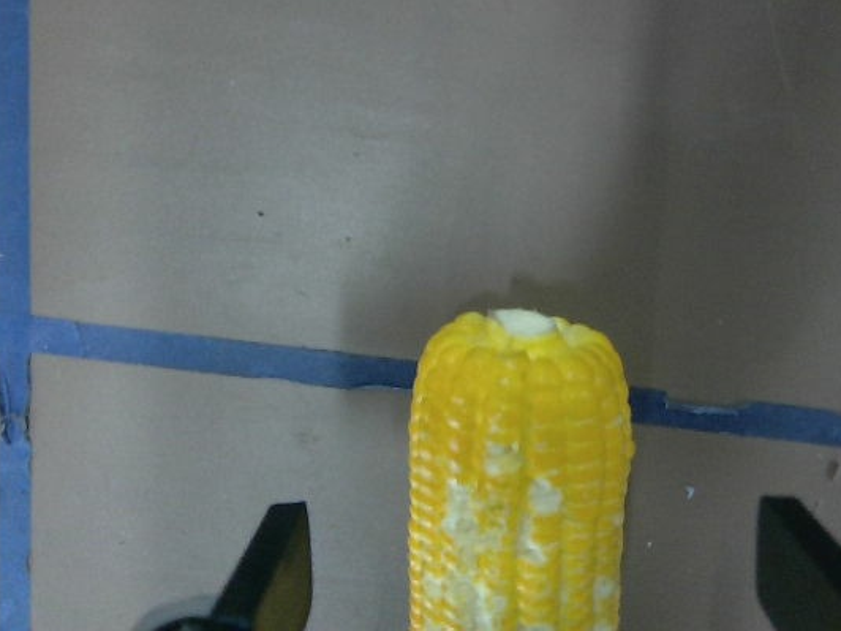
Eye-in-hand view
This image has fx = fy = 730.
<question>how far the corn from gripper fingers
a: 2.9 centimetres
b: 5.0 centimetres
c: 1.7 centimetres</question>
<answer>a</answer>
